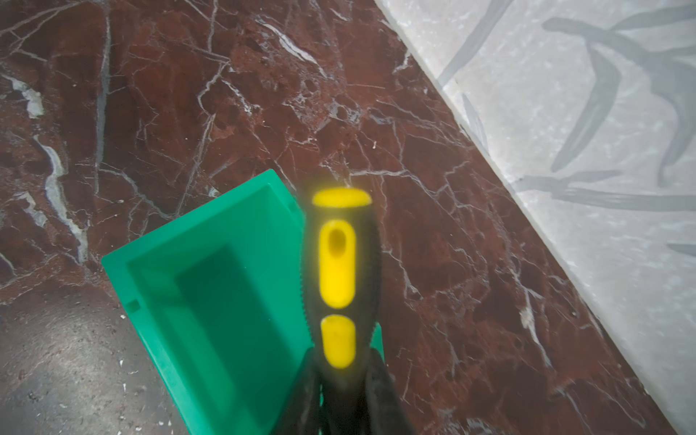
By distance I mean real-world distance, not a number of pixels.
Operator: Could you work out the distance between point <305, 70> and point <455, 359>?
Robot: Looks like 37.8cm.
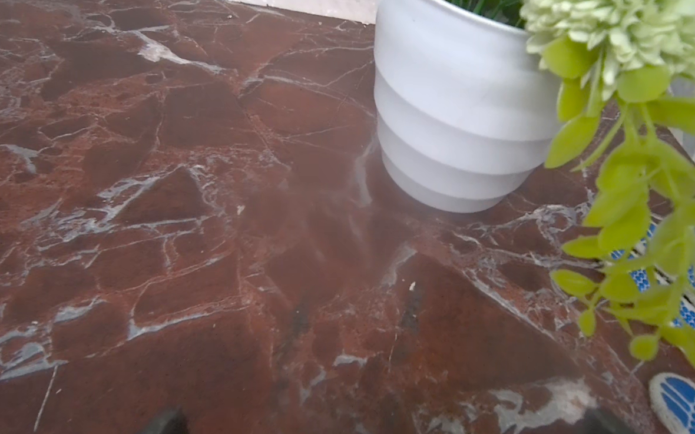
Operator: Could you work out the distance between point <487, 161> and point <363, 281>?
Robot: Looks like 8.4cm.
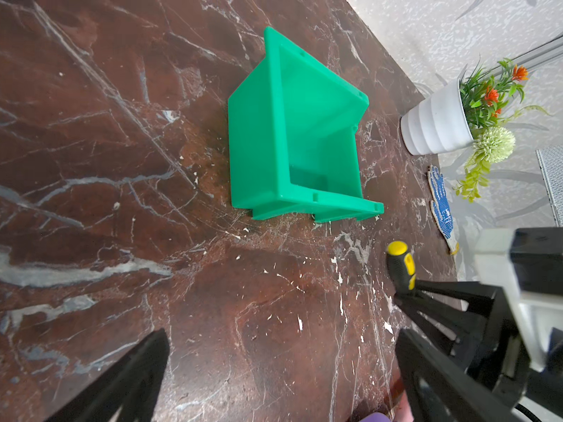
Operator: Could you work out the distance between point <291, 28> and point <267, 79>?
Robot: Looks like 21.6cm.
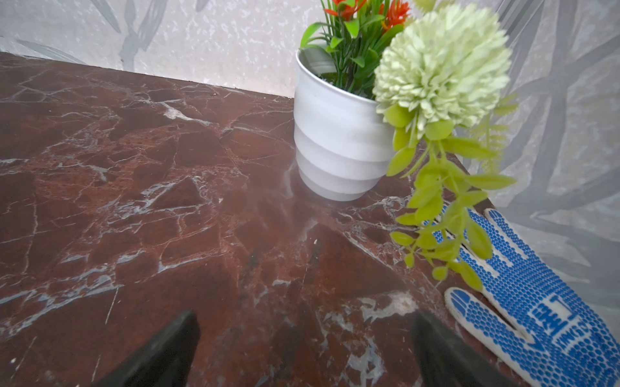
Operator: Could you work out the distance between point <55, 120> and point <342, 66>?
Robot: Looks like 32.9cm.
